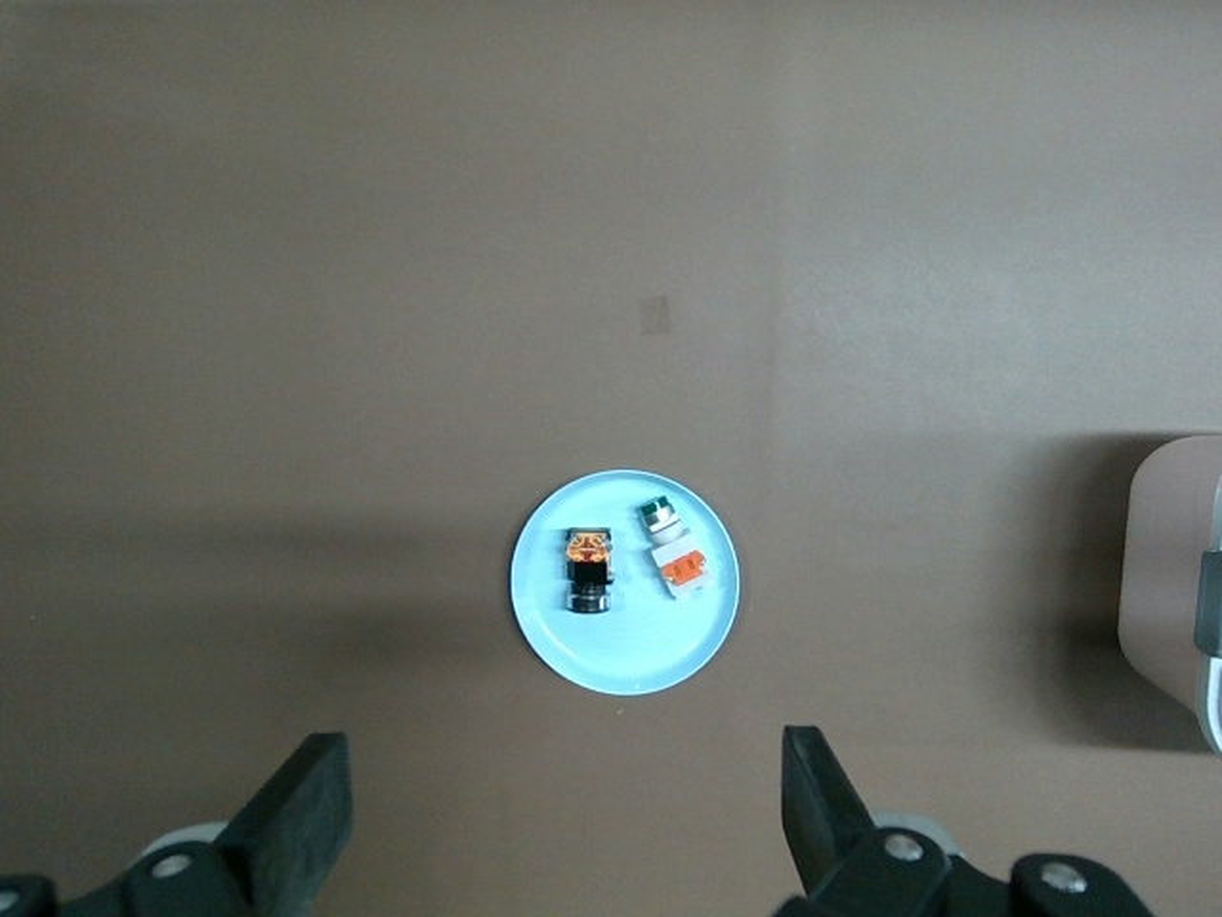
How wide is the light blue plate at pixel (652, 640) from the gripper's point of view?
about 18.5 cm

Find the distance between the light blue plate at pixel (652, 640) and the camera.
about 60.9 cm

